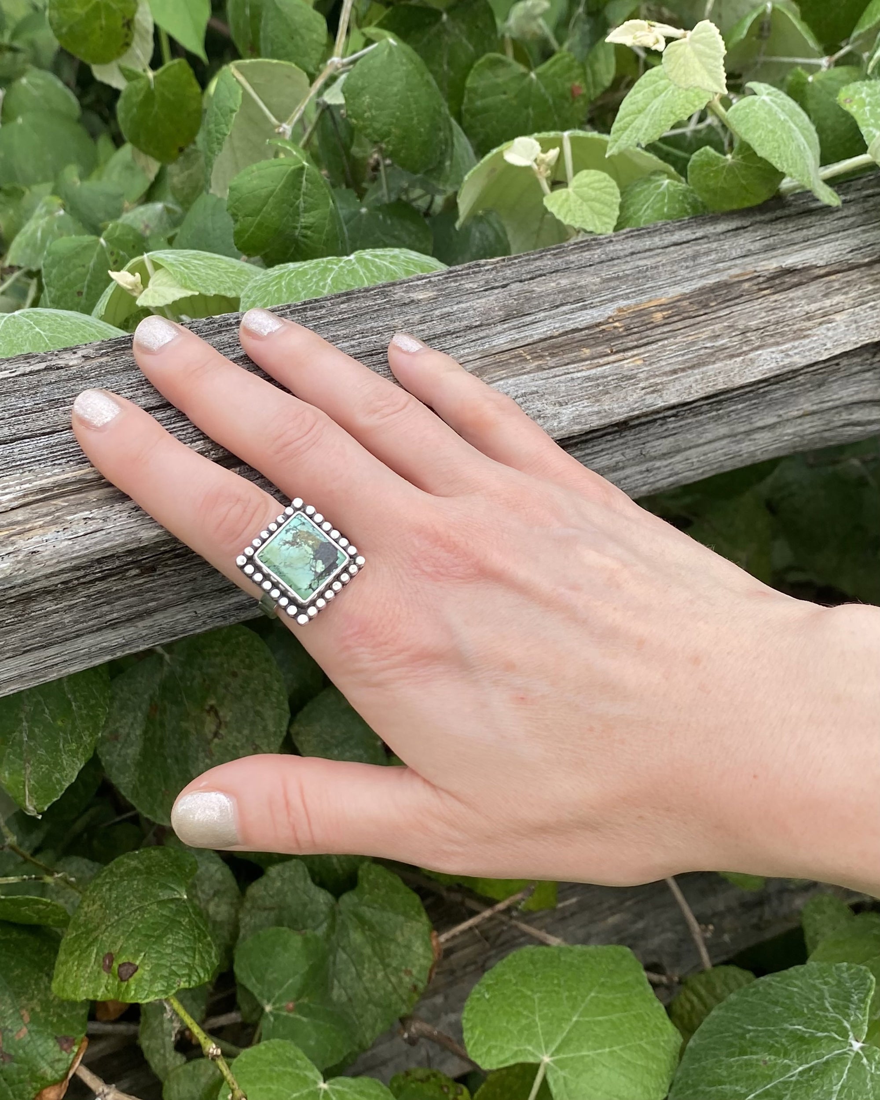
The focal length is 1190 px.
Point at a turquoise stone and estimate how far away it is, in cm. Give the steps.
Pixel: (302, 557)
Edge pixels: (267, 539), (335, 573)
Size in pixels = sqrt((335 - 267)**2 + (573 - 539)**2) = 76 px
Actual size ~ 1.7 cm
Distance = focal length * actual size / size in pixels = 1190 * 1.7 / 76 = 26.6 cm
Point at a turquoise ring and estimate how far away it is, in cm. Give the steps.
Pixel: (299, 562)
Edge pixels: (258, 585), (344, 537)
Size in pixels = sqrt((344 - 258)**2 + (585 - 537)**2) = 98 px
Actual size ~ 2.2 cm
Distance = focal length * actual size / size in pixels = 1190 * 2.2 / 98 = 26.7 cm
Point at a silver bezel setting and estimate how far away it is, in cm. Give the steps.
Pixel: (284, 590)
Edge pixels: (258, 597), (343, 535)
Size in pixels = sqrt((343 - 258)**2 + (597 - 535)**2) = 105 px
Actual size ~ 2.3 cm
Distance = focal length * actual size / size in pixels = 1190 * 2.3 / 105 = 26.1 cm
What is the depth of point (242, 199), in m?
0.345
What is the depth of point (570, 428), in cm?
28.8
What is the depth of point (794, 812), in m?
0.244
